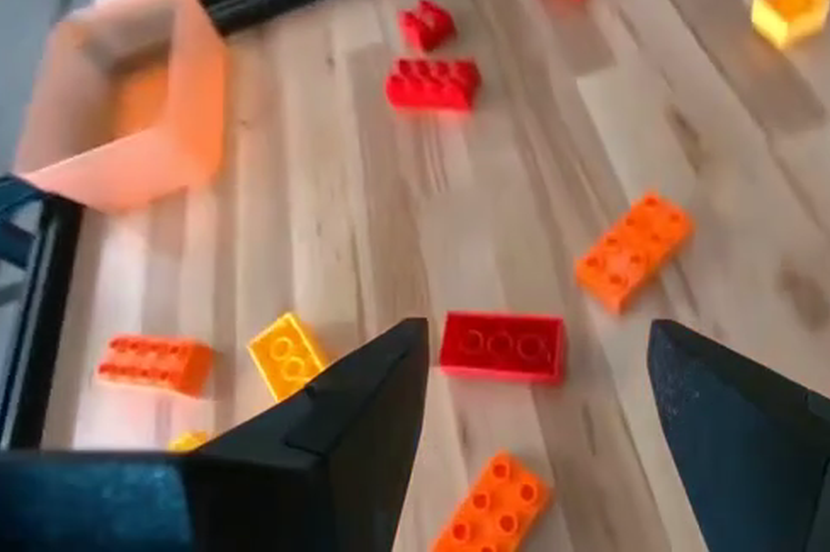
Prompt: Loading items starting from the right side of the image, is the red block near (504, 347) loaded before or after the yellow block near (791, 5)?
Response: after

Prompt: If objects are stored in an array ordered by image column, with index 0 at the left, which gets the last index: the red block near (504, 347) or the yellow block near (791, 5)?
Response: the yellow block

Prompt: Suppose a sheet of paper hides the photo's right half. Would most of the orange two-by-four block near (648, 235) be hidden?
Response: yes

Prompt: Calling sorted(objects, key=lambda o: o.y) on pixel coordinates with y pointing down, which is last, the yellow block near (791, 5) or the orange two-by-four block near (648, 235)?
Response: the orange two-by-four block

